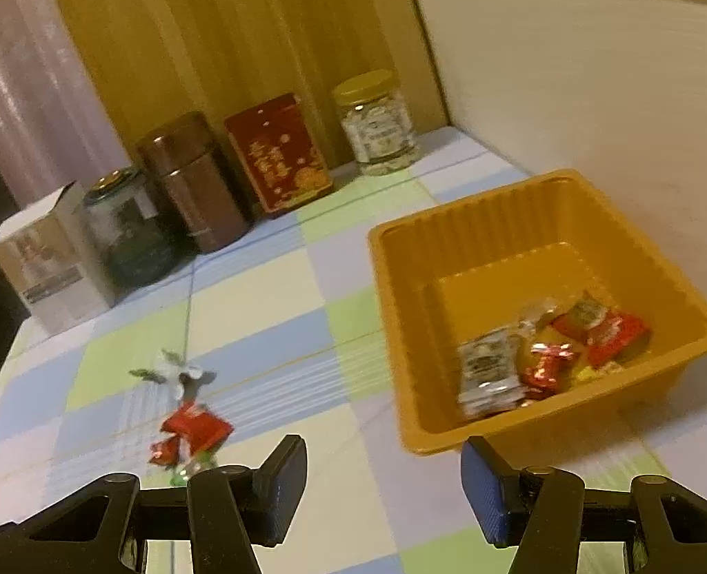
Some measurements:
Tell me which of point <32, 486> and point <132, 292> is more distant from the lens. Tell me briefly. Of point <32, 486> and point <132, 292>, the one sitting further away is point <132, 292>.
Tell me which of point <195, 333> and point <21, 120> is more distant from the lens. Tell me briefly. Of point <195, 333> and point <21, 120>, the one sitting further away is point <21, 120>.
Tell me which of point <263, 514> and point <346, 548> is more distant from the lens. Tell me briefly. Of point <263, 514> and point <346, 548>, the one sitting further away is point <346, 548>.
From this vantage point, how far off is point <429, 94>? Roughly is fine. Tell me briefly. The camera is separated from point <429, 94> by 80 cm.
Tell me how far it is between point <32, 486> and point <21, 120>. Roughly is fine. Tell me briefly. As the crow flies, point <32, 486> to point <21, 120> is 138 cm.
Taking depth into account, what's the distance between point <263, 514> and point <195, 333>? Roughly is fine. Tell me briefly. Between point <263, 514> and point <195, 333>, the distance is 52 cm.
